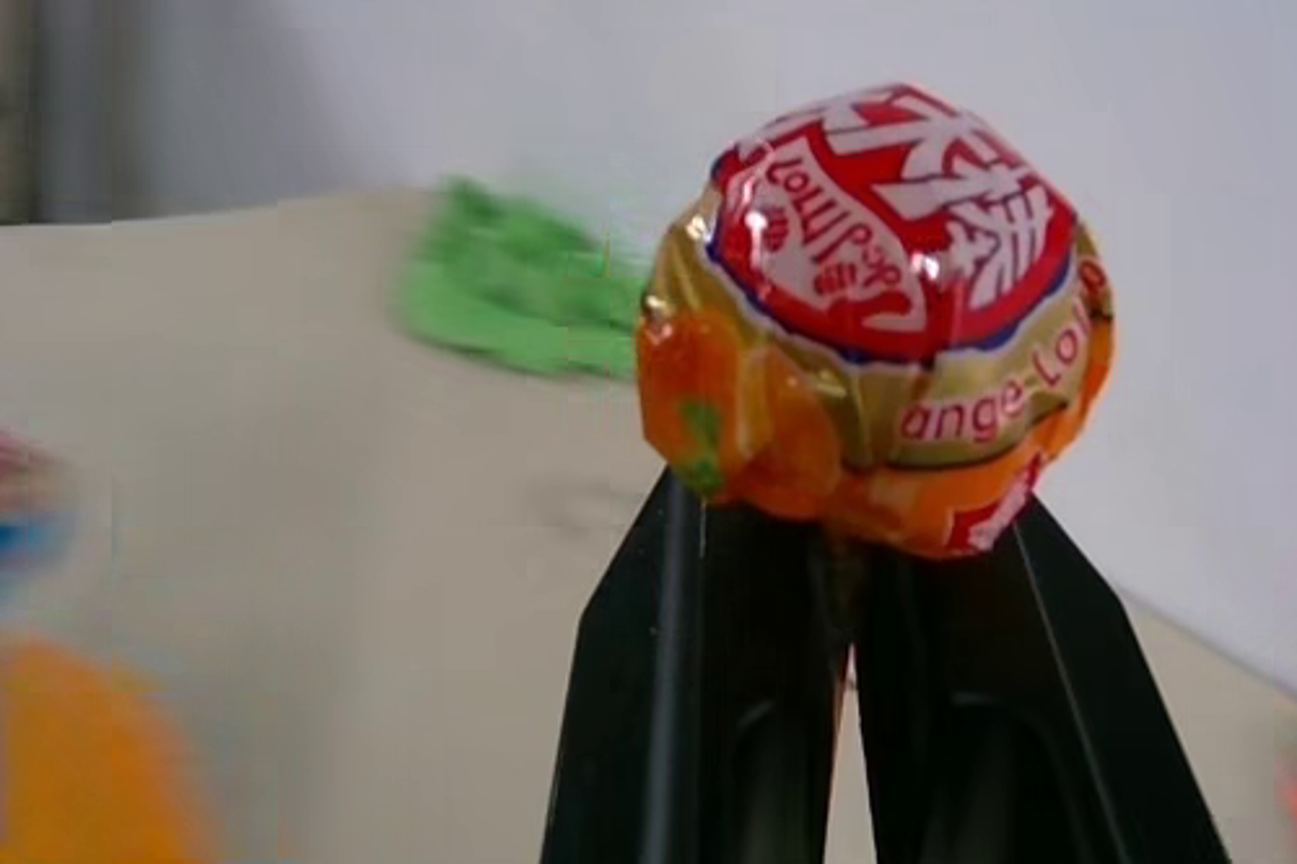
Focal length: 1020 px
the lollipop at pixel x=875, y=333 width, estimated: 0.031 metres
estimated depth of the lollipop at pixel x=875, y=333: 0.061 metres
